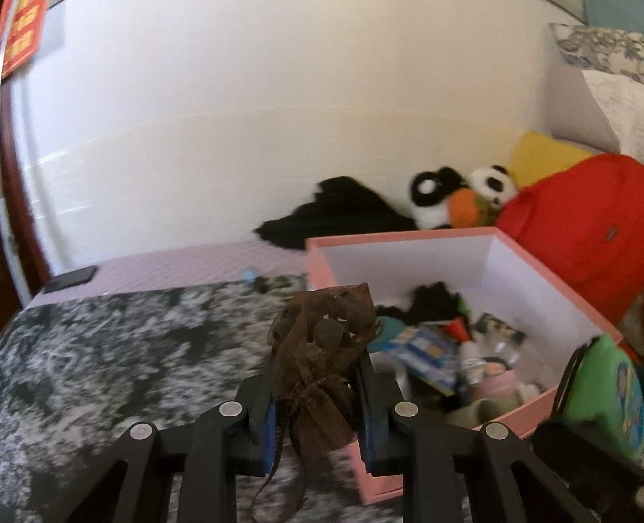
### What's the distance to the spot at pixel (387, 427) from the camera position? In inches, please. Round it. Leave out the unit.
3

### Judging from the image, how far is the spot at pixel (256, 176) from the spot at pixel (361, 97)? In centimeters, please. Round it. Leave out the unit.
28

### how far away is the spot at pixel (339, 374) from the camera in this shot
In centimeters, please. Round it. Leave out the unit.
10

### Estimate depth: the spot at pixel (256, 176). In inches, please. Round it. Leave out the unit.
21

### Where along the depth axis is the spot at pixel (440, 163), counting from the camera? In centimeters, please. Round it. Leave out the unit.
56

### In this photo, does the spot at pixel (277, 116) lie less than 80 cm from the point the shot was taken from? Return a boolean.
true

